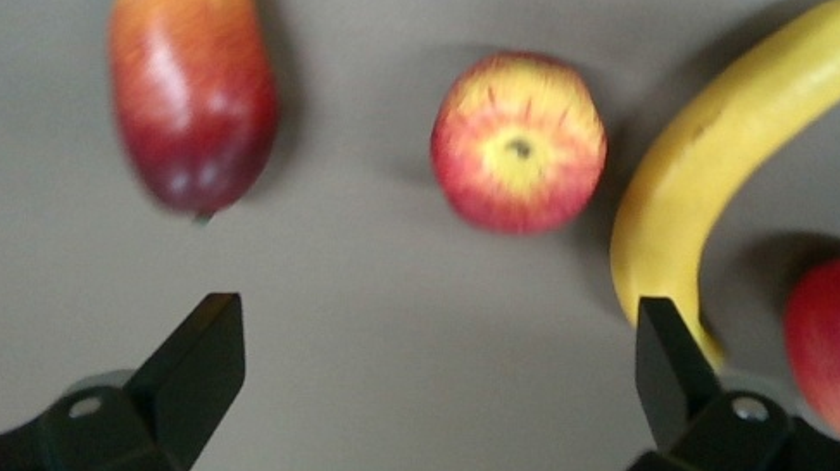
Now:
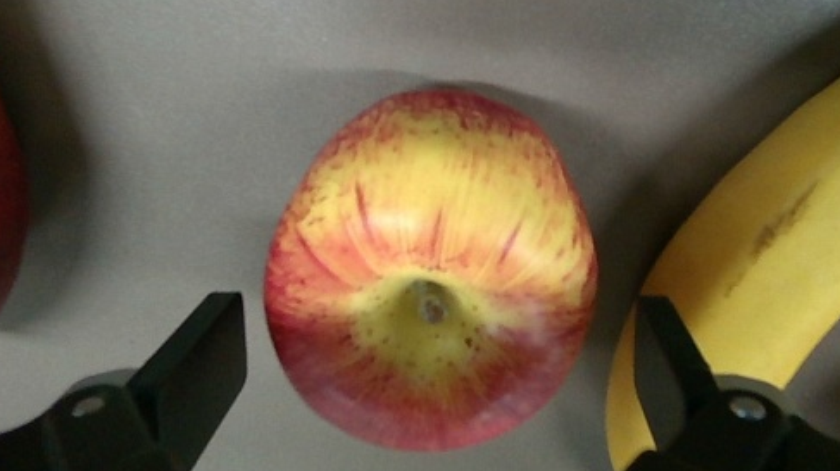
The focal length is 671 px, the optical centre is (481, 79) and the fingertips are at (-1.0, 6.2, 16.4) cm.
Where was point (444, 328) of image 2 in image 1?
[529, 161]
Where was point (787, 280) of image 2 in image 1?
[710, 156]
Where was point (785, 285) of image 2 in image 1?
[709, 159]
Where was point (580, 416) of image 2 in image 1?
[595, 267]
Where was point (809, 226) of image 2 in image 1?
[722, 125]
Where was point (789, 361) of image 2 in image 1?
[712, 204]
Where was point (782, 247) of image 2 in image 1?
[707, 137]
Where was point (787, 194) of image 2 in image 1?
[710, 108]
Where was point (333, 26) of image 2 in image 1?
[455, 19]
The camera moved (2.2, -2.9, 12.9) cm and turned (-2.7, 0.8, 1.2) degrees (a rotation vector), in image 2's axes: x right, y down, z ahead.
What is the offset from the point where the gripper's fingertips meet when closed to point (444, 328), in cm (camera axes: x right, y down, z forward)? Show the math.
Match in image 1: (529, 161)
Lens distortion: small
Without the rotation = (529, 161) rotated by (2.7, -0.8, -1.2) degrees = (521, 128)
Shift in y = 128 - 328 = -200 px
Pixels from centre = 128 - 79 = 49 px
Depth = (focal length * move down - pixels from centre * move ahead) / shift = (671 * (-2.9) - 49 * 12.9) / (-200) = (-1945.9 - 632.1) / (-200) = -2578 / (-200) = 12.9 cm
Right of the camera = (x - centre x) * depth / focal length = (444 - 481) * 12.9 / 671 = -0.7 cm
Down from the camera = (y - centre y) * depth / focal length = (328 - 79) * 12.9 / 671 = 4.8 cm
From the fingertips = (right, down, depth) - fingertips = (-0.7, 4.8, 12.9) - (-1.0, 6.2, 16.4) = (0.3, -1.4, -3.5) cm
Between the fingers? maybe
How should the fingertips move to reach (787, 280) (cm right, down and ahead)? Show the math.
Match in image 1: (710, 156)
Lens distortion: small
Without the rotation = (710, 156) rotated by (2.7, -0.8, -1.2) degrees = (700, 119)
Shift in y = 119 - 280 = -161 px
Pixels from centre = 119 - 79 = 40 px
Depth = (focal length * move down - pixels from centre * move ahead) / shift = (671 * (-2.9) - 40 * 12.9) / (-161) = (-1945.9 - 516) / (-161) = -2461.9 / (-161) = 15.3 cm
Right of the camera = (x - centre x) * depth / focal length = (787 - 481) * 15.3 / 671 = 7.0 cm
Down from the camera = (y - centre y) * depth / focal length = (280 - 79) * 15.3 / 671 = 4.6 cm
From the fingertips = (right, down, depth) - fingertips = (7.0, 4.6, 15.3) - (-1.0, 6.2, 16.4) = (8.0, -1.6, -1.1) cm
Between the fingers? no
